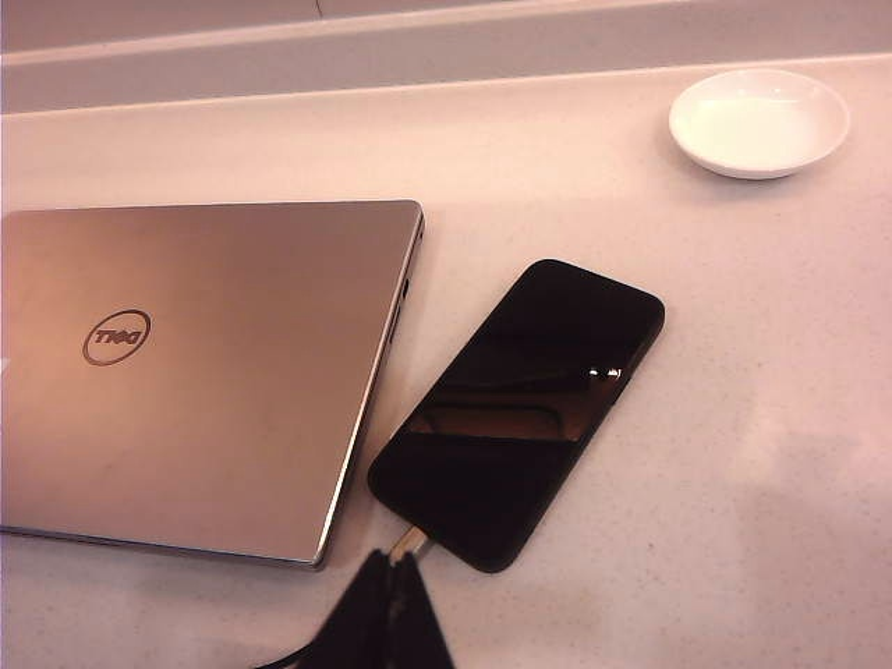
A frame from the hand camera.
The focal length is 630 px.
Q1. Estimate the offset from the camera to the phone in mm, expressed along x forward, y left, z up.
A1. (293, -11, -59)

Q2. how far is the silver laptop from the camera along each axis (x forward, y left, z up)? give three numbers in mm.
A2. (352, 144, -9)

